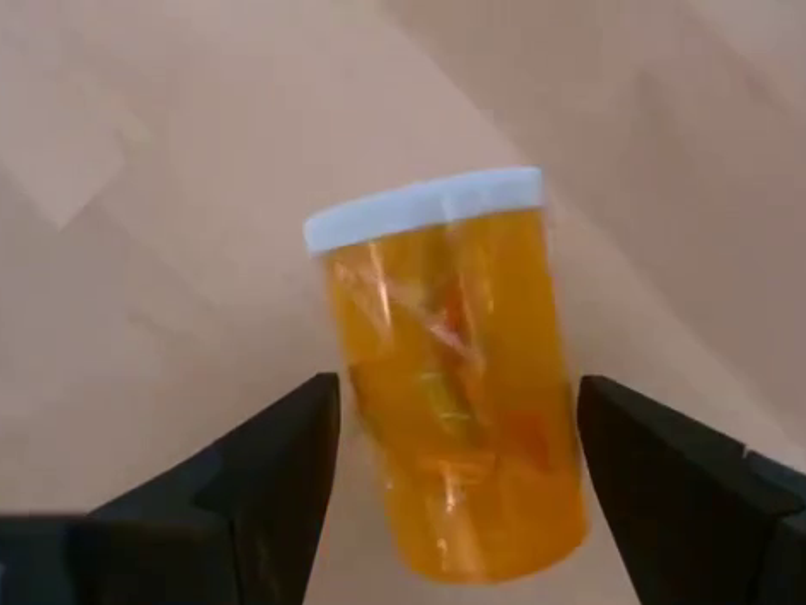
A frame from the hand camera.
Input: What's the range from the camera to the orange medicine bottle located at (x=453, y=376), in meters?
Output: about 0.090m
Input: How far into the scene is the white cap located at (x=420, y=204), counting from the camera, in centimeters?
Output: about 8.9cm
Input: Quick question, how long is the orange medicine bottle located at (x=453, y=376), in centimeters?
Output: about 6.7cm
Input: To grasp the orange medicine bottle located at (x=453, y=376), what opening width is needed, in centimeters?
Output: about 3.8cm
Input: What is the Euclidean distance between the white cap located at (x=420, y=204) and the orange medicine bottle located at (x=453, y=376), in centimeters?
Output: about 2.8cm
